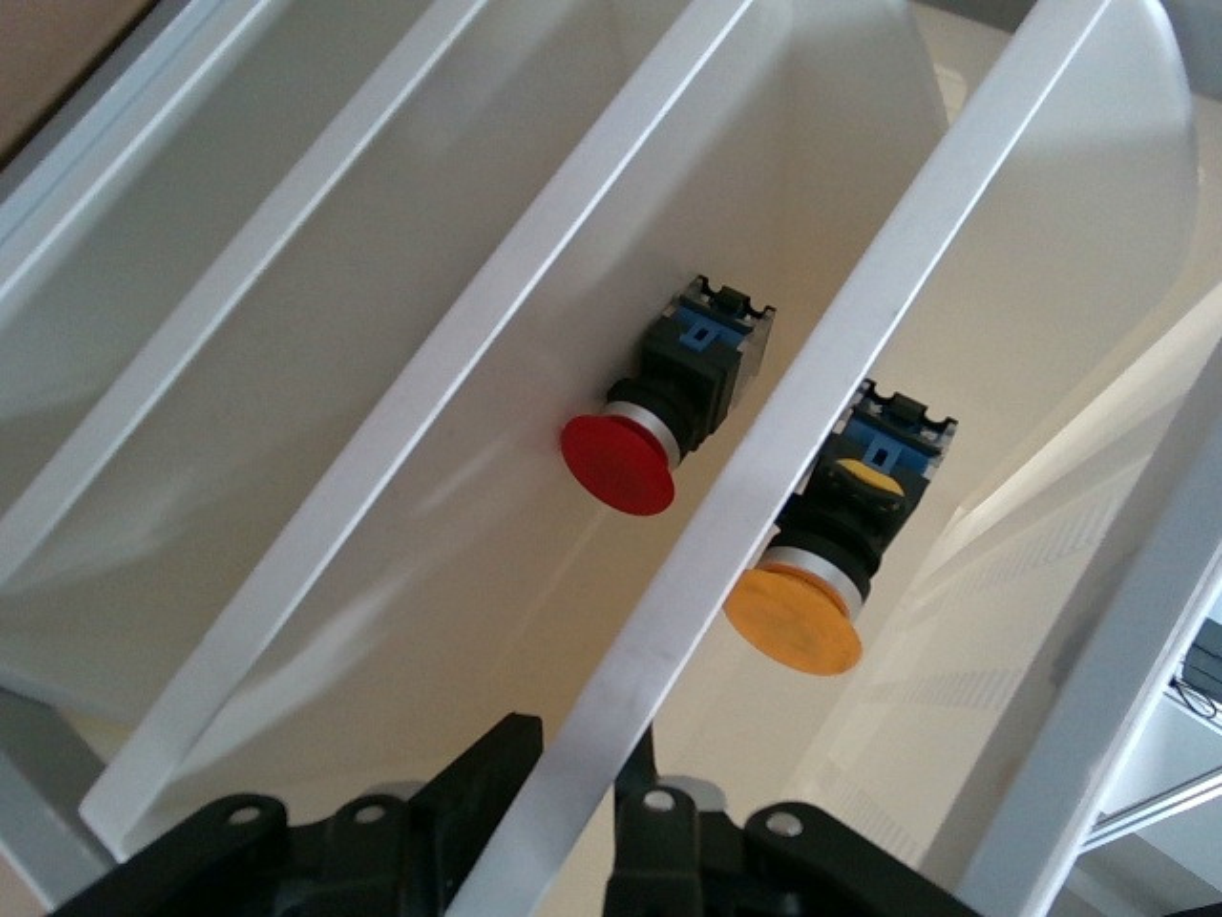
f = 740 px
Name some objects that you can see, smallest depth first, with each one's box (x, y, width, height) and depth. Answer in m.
white divided bin: [0, 0, 680, 726], 0.186 m
orange push button: [724, 564, 139, 110], 0.198 m
white divided bin: [84, 0, 859, 852], 0.201 m
red push button: [561, 415, 113, 101], 0.221 m

